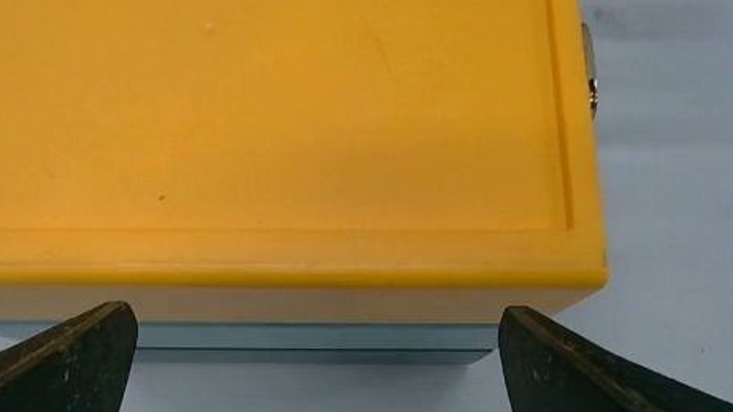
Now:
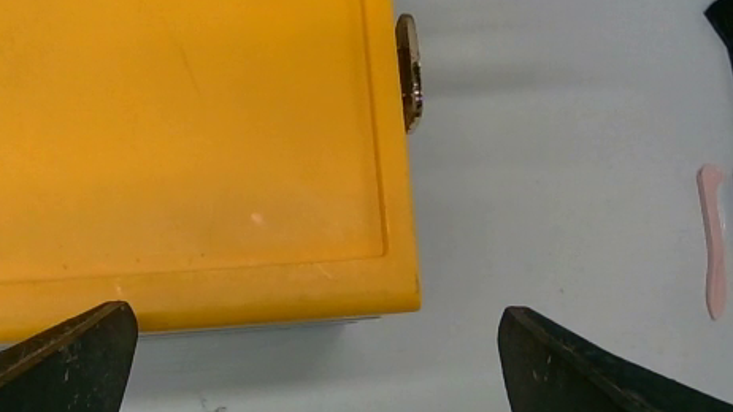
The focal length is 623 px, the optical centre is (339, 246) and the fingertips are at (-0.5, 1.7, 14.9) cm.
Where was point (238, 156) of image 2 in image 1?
[427, 130]
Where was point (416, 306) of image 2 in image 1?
[601, 283]
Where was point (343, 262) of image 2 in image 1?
[528, 232]
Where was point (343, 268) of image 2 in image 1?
[528, 238]
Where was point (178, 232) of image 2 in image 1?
[367, 195]
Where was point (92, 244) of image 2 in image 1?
[287, 201]
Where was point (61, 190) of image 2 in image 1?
[260, 153]
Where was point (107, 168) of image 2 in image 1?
[303, 136]
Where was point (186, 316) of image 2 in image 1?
[372, 273]
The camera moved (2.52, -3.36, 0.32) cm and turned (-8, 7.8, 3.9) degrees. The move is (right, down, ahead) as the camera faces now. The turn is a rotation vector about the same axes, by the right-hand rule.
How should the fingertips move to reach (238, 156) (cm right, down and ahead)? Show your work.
Same point in image 1: (427, 130)
Lens distortion: small
Corrected for the turn = (427, 130) rotated by (8, -7.8, -3.9) degrees = (332, 35)
Parallax in y = 35 - 156 = -121 px
Pixels from centre = 35 - 246 = -211 px
Depth = (focal length * move down - pixels from centre * move ahead) / parallax = (623 * (-3.36) - (-211) * 0.32) / (-121) = (-2093.28 - (-67.52)) / (-121) = -2025.76 / (-121) = 16.7 cm
Right of the camera = (x - centre x) * depth / focal length = (238 - 339) * 16.7 / 623 = -2.7 cm
Down from the camera = (y - centre y) * depth / focal length = (156 - 246) * 16.7 / 623 = -2.4 cm
From the fingertips = (right, down, depth) - fingertips = (-2.7, -2.4, 16.7) - (-0.5, 1.7, 14.9) = (-2.2, -4.1, 1.8) cm
If I closed now, would that point be between the fingertips? no
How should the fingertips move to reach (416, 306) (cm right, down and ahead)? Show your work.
Same point in image 1: (601, 283)
Lens distortion: small
Corrected for the turn = (601, 283) rotated by (8, -7.8, -3.9) degrees = (506, 182)
Parallax in y = 182 - 306 = -124 px
Pixels from centre = 182 - 246 = -64 px
Depth = (focal length * move down - pixels from centre * move ahead) / parallax = (623 * (-3.36) - (-64) * 0.32) / (-124) = (-2093.28 - (-20.48)) / (-124) = -2072.8 / (-124) = 16.7 cm
Right of the camera = (x - centre x) * depth / focal length = (416 - 339) * 16.7 / 623 = 2.1 cm
Down from the camera = (y - centre y) * depth / focal length = (306 - 246) * 16.7 / 623 = 1.6 cm
From the fingertips = (right, down, depth) - fingertips = (2.1, 1.6, 16.7) - (-0.5, 1.7, 14.9) = (2.6, -0.1, 1.8) cm
If I closed now, would that point be between the fingertips? maybe
